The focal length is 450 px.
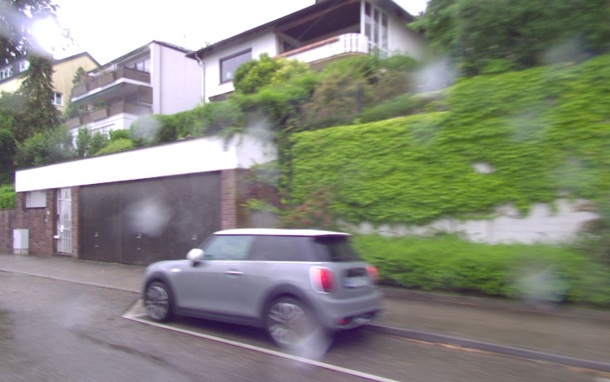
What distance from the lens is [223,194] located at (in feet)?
38.6

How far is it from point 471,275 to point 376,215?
344cm

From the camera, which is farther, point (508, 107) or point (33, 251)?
point (33, 251)

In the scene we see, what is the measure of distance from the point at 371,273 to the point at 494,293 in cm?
318

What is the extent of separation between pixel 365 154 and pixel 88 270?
9.32 metres

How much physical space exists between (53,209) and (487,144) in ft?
52.7

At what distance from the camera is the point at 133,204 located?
14.4 meters

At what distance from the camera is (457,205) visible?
32.9ft

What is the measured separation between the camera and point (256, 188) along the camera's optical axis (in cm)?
1220

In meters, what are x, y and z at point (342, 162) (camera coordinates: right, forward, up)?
(0.92, 11.69, 0.69)

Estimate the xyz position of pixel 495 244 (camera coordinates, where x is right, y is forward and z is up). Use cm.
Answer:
(372, 930, -104)

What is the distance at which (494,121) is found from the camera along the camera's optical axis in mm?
9661

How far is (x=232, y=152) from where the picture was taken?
11674 mm

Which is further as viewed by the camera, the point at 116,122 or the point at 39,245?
the point at 116,122

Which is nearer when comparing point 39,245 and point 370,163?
point 370,163

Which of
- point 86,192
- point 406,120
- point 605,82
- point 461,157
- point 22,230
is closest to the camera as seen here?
point 605,82

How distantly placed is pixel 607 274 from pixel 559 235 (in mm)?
2093

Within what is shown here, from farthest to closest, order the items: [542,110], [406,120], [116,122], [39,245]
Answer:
[116,122]
[39,245]
[406,120]
[542,110]

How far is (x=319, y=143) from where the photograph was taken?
12.2 meters

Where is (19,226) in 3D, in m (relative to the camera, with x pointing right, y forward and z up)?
(-12.88, 19.29, -1.55)

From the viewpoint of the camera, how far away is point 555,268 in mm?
7312

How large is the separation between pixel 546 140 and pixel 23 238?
63.6 feet

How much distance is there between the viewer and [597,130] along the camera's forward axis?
8678mm
